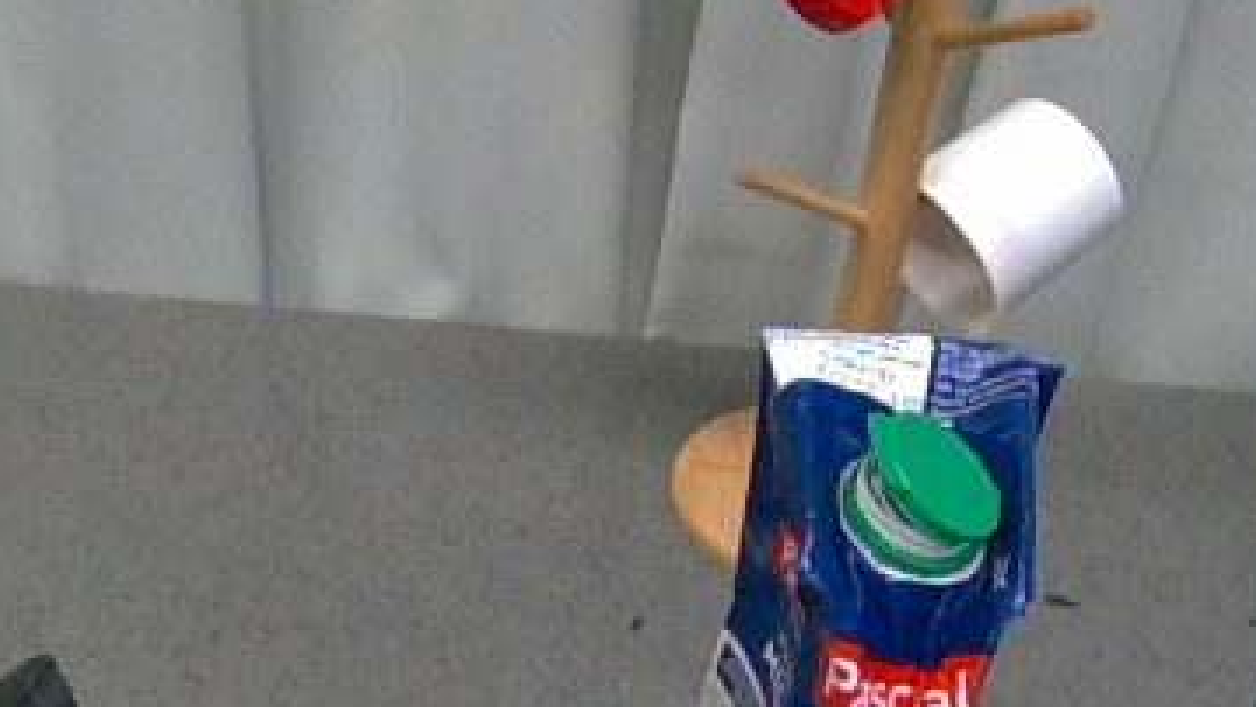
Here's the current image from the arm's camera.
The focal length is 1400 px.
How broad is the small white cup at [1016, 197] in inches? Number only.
2.4

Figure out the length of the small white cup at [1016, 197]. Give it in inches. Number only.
3.4

